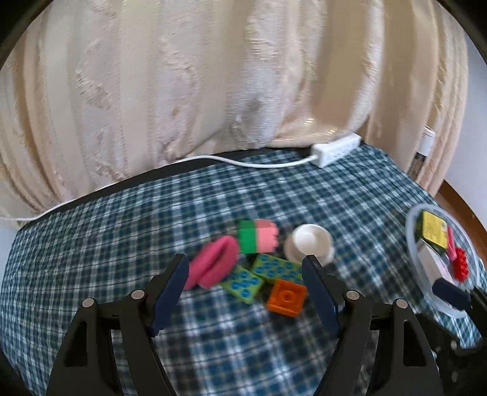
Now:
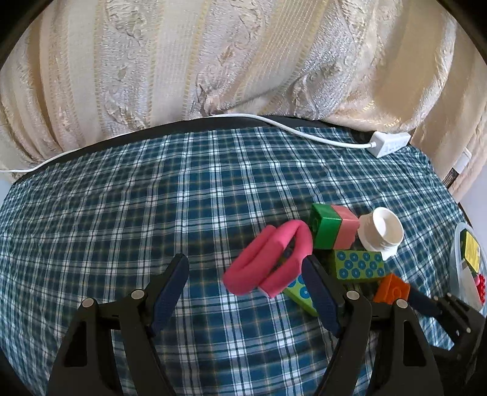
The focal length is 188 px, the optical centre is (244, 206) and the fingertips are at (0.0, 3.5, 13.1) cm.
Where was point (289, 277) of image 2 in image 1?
[219, 275]
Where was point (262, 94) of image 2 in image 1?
[211, 137]
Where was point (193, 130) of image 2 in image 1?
[161, 177]
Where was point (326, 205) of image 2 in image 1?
[250, 221]
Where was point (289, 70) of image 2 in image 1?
[223, 115]
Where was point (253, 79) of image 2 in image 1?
[199, 127]
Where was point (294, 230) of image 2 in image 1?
[223, 242]
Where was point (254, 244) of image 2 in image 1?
[196, 255]
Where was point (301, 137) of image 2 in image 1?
[246, 167]
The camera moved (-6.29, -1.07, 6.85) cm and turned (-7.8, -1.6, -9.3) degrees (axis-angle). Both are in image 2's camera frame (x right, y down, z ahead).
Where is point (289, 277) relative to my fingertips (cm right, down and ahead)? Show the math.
Same point in image 1: (219, 275)
Lens distortion: too large to triangulate
Estimated depth ≈ 12.4 cm
Right of the camera ≈ 3.2 cm
Down from the camera ≈ 5.1 cm
From the fingertips = (right, down, depth) − fingertips = (3.2, 5.1, 12.4) − (0.0, 3.5, 13.1) = (3.2, 1.6, -0.7) cm
Between the fingers? maybe
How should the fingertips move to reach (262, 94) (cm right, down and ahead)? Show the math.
Same point in image 1: (211, 137)
Lens distortion: too large to triangulate
Estimated depth ≈ 27.3 cm
Right of the camera ≈ 3.1 cm
Down from the camera ≈ -18.6 cm
From the fingertips = (right, down, depth) − fingertips = (3.1, -18.6, 27.3) − (0.0, 3.5, 13.1) = (3.1, -22.1, 14.2) cm
Between the fingers? no
